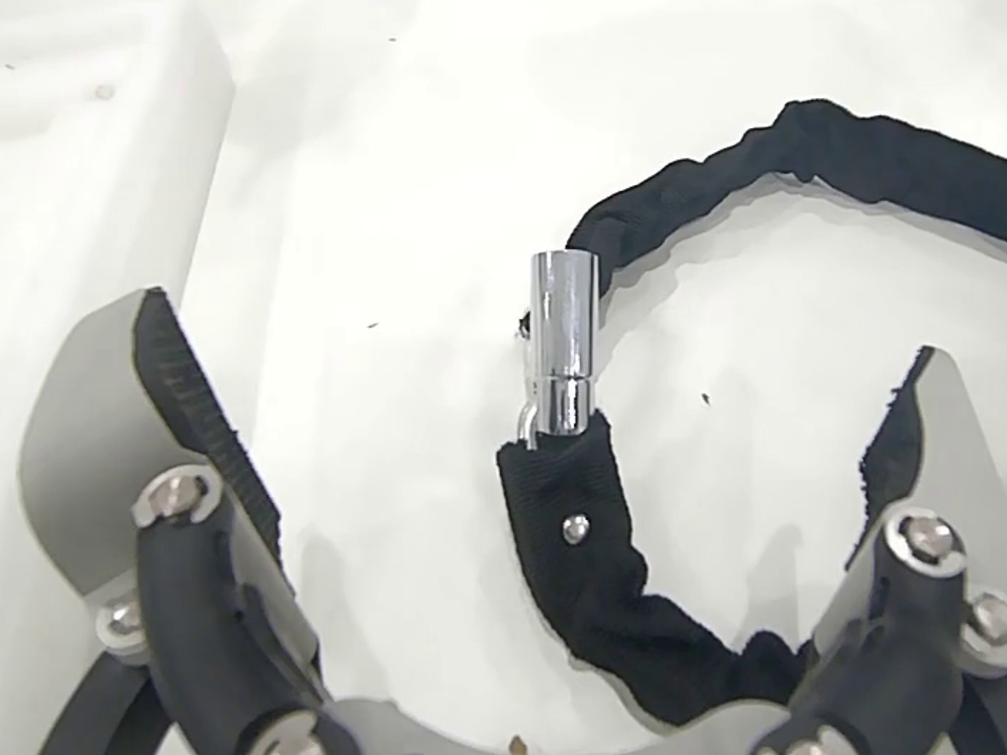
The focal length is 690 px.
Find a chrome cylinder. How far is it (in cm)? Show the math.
Position in the image: (561, 301)
Edge pixels: (560, 435), (564, 251)
Size in the image = √((564 - 560)² + (435 - 251)²) = 184 px
Actual size ≈ 4.8 cm
Distance from the camera = focal length × actual size / size in the image = 690 × 4.8 / 184 = 18.0 cm
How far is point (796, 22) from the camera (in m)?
0.33
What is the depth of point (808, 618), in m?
0.17
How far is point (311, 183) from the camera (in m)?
0.27
